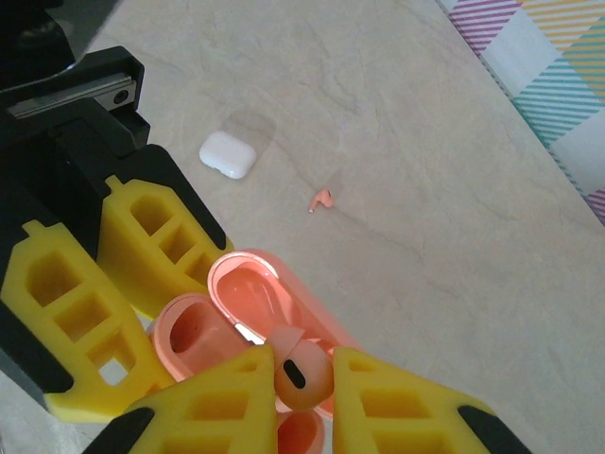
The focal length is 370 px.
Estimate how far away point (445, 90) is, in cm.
52.9
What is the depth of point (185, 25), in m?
0.489
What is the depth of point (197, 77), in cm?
46.4
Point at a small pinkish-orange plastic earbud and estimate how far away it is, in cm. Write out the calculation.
Pixel: (303, 366)
Edge pixels: (294, 327), (309, 408)
Size in pixels = √((309 - 294)² + (408 - 327)²) = 82 px
Physical size ≈ 1.9 cm
Depth = focal length × physical size / size in pixels = 370 × 1.9 / 82 = 8.6 cm
